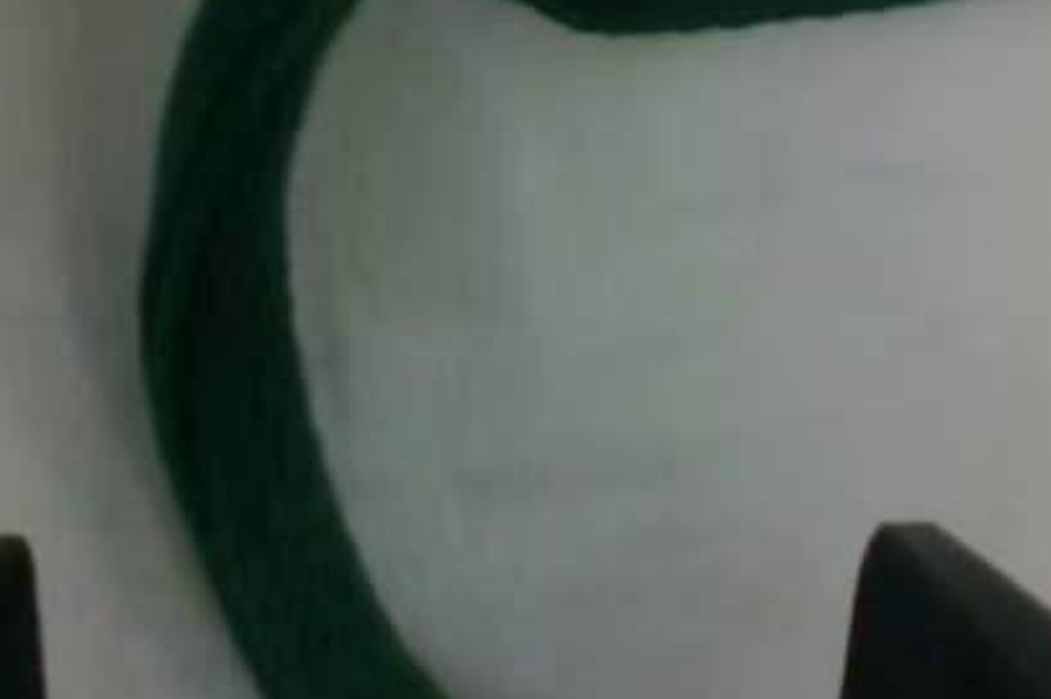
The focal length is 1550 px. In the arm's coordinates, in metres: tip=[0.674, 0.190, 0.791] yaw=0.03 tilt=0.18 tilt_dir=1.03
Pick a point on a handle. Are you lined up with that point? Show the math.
Handle: at (222, 381)
Spot straight below the gripper: (392, 433)
Offset right in the image: about -0.018 m
Offset up in the image: about 0.008 m
Image right, in the arm's axes = (cos(yaw), sin(yaw)) = (cos(0.03), sin(0.03)) = (1.000, 0.030)
Image up, in the arm's axes = (-sin(yaw), cos(yaw)) = (-0.030, 1.000)
Move = offset right * image right + offset up * image up = -0.018 * (1.000, 0.030) + 0.008 * (-0.030, 1.000) = (-0.018, 0.007) m
Target = tip + move = (0.674, 0.190) + (-0.018, 0.007) = (0.656, 0.197) m
Distance to move = sqrt((-0.018)^2 + 0.007^2) = 0.019 m
Lined up (within 0.02 m)? 0.019 < 0.02, so yes
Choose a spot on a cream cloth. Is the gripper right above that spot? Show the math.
Cream cloth: at (671, 330)
Spot straight below the gripper: (392, 433)
Offset right in the image: about 0.031 m
Offset up in the image: about 0.011 m
Image right, in the arm's axes = (cos(yaw), sin(yaw)) = (cos(0.03), sin(0.03)) = (1.000, 0.030)
Image up, in the arm's axes = (-sin(yaw), cos(yaw)) = (-0.030, 1.000)
Move = offset right * image right + offset up * image up = 0.031 * (1.000, 0.030) + 0.011 * (-0.030, 1.000) = (0.031, 0.012) m
Target = tip + move = (0.674, 0.190) + (0.031, 0.012) = (0.705, 0.202) m
Distance to move = sqrt(0.031^2 + 0.012^2) = 0.033 m
Lined up (within 0.02 m)? 0.033 >= 0.02, so no
